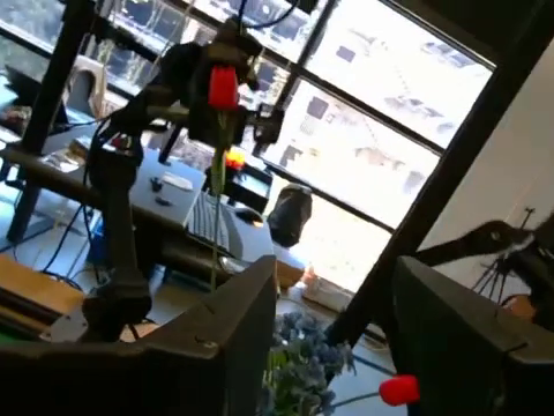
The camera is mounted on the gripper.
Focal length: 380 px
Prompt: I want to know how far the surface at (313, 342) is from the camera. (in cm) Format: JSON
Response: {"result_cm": 49}

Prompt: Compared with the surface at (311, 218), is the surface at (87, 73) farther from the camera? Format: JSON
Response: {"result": false}

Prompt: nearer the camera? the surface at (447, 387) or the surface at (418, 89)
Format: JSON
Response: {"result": "surface at (447, 387)"}

